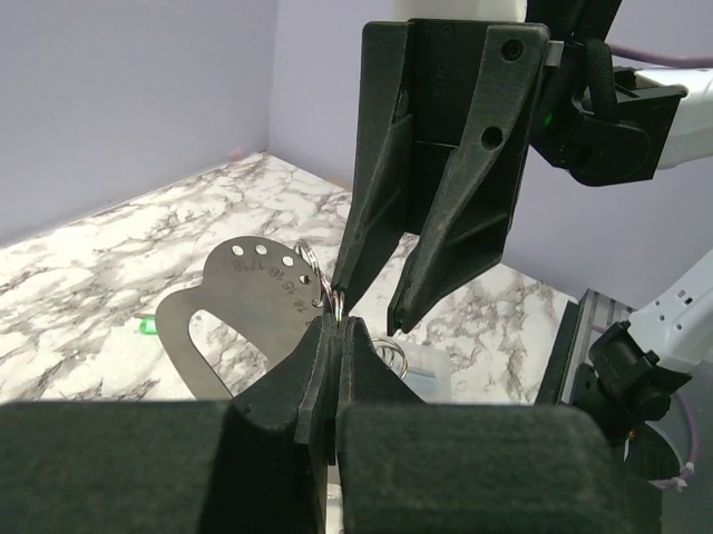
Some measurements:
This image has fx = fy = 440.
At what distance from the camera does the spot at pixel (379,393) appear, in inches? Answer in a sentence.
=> The depth of the spot at pixel (379,393) is 3.3 inches.
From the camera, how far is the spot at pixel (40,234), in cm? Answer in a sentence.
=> The range from the camera to the spot at pixel (40,234) is 63.1 centimetres.
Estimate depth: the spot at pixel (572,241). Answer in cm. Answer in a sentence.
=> In this image, the depth of the spot at pixel (572,241) is roughly 76.4 centimetres.
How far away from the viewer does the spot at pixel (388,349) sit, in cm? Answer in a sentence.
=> The spot at pixel (388,349) appears at a camera distance of 56.9 centimetres.
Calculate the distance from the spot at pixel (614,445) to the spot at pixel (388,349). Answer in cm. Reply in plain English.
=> Straight-line distance, the spot at pixel (614,445) to the spot at pixel (388,349): 29.9 centimetres.
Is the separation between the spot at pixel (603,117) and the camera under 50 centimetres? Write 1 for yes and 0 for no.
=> 1
